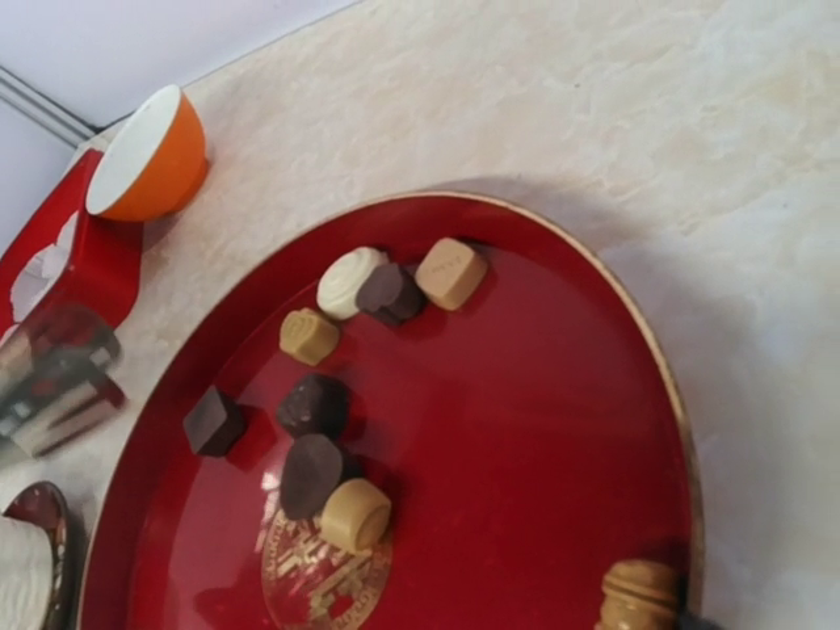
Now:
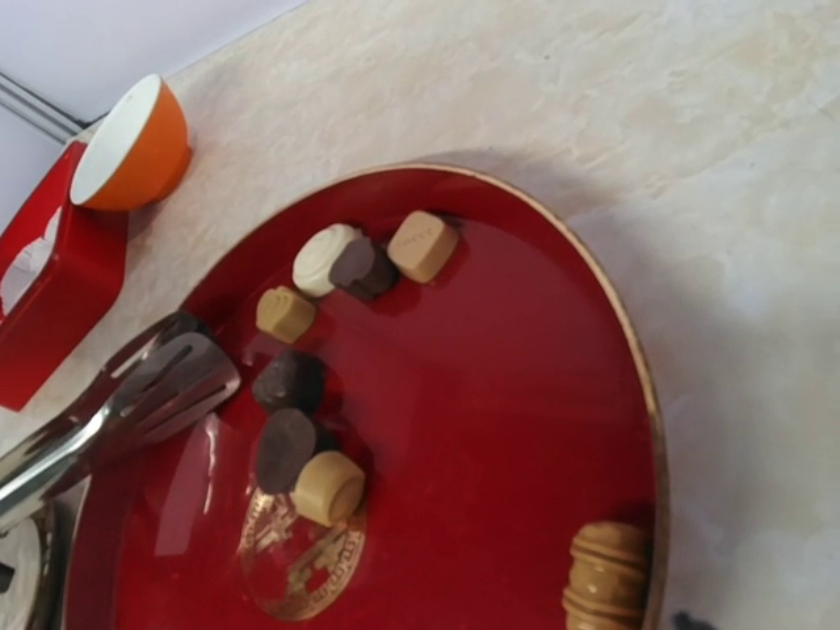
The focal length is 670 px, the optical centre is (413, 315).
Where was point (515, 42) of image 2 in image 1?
[543, 69]
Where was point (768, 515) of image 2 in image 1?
[797, 556]
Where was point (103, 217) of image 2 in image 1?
[117, 227]
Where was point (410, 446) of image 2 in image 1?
[437, 476]
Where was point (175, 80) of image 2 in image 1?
[192, 89]
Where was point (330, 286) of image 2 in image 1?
[355, 310]
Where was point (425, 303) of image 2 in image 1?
[453, 330]
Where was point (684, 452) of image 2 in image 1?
[715, 491]
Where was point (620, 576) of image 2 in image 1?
[652, 614]
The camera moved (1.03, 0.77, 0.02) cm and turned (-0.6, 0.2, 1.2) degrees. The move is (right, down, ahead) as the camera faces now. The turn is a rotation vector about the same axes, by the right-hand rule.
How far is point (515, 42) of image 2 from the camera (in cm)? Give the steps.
In image 1: (543, 69)
Lens distortion: too large to triangulate
Depth ≈ 30.4 cm
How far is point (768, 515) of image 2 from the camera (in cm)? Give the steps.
In image 1: (797, 556)
Lens distortion: too large to triangulate
Depth ≈ 15.5 cm
